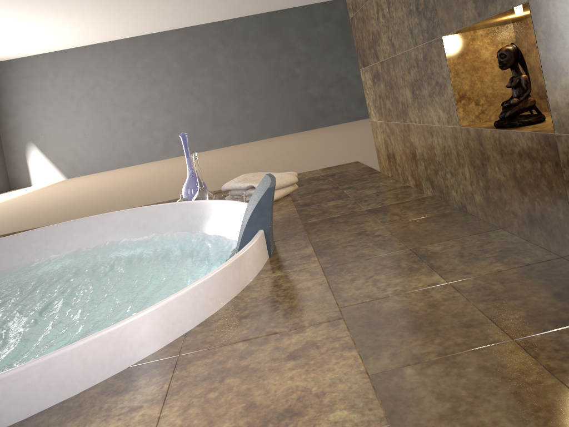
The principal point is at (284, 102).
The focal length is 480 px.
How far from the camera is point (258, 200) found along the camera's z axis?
5.11 ft

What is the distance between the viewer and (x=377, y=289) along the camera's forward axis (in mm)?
1375

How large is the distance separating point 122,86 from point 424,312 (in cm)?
904

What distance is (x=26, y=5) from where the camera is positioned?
6239mm

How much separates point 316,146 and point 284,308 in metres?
4.96

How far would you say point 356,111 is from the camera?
32.0ft

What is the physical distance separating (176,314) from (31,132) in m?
9.53

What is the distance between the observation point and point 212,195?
2368 millimetres

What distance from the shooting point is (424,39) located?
2.04 meters

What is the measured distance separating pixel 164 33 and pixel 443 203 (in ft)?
26.9

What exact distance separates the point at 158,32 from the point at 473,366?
30.4 ft

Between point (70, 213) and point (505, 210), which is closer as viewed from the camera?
point (505, 210)

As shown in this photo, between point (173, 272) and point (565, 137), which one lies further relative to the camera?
point (173, 272)

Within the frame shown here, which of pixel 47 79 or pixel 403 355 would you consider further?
pixel 47 79

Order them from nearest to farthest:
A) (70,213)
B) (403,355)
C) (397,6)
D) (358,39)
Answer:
(403,355), (397,6), (358,39), (70,213)

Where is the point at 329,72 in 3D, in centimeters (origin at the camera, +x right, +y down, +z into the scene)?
(92, -63, 973)

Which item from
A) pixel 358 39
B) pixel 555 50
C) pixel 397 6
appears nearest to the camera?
pixel 555 50

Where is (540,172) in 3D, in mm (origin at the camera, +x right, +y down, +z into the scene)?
(730, 198, 1368)

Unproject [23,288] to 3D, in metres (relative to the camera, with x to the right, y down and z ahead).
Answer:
(-1.00, 0.71, 1.84)

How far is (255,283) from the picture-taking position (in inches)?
49.8

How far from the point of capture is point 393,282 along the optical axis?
1403mm

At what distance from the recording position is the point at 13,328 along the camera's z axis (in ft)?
4.61

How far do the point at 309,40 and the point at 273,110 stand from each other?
1589 mm
